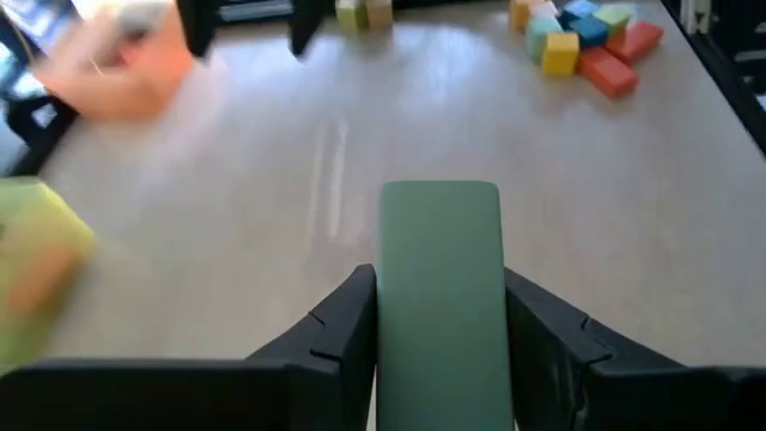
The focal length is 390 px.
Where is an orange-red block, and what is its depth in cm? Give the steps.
Position in the image: (607, 72)
Edge pixels: (585, 51), (629, 92)
Apparent size = √((629 - 585)² + (92 - 51)²) = 60 px
Real size ≈ 6.2 cm
Distance = focal length · real size / apparent size = 390 · 6.2 / 60 = 40.3 cm
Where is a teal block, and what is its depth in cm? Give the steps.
Position in the image: (443, 327)
Edge pixels: (378, 305), (504, 305)
Apparent size = 504 - 378 = 126 px
Real size ≈ 2.8 cm
Distance = focal length · real size / apparent size = 390 · 2.8 / 126 = 8.7 cm
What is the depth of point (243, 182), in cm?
38.1
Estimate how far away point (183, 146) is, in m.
0.421
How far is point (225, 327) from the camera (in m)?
0.300
